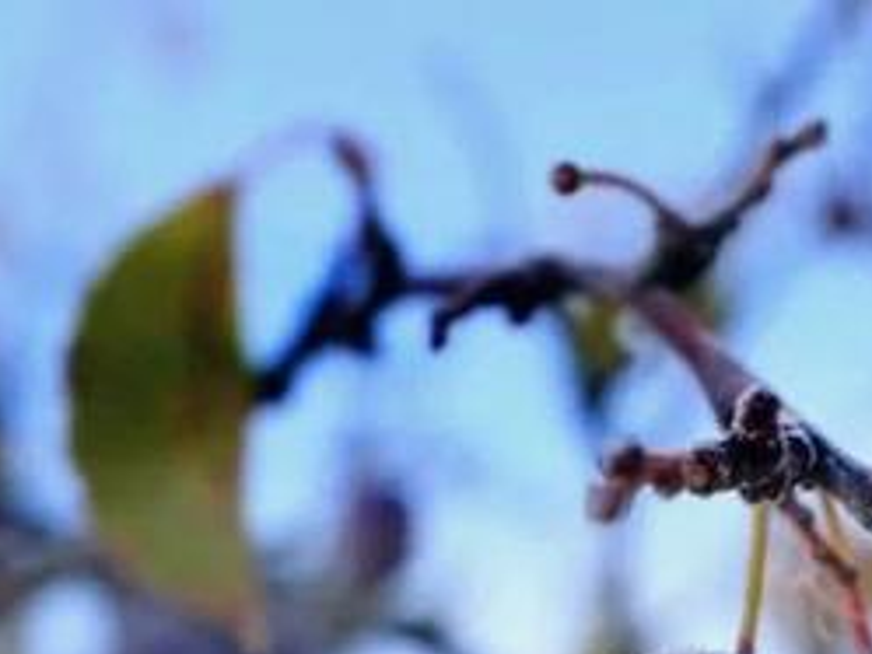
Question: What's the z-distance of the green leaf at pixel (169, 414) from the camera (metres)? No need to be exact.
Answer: 0.39 m.

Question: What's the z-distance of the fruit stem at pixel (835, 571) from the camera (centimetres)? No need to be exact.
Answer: 30 cm.

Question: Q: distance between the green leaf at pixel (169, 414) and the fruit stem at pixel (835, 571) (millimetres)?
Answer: 113 mm.

